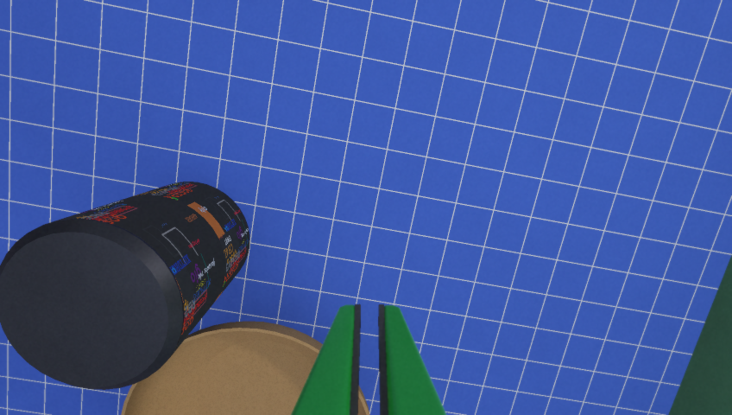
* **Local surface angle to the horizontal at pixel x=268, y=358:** 0 degrees
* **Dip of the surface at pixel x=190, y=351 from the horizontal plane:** 44 degrees
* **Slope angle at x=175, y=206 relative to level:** 90 degrees
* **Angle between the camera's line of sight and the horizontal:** 78 degrees
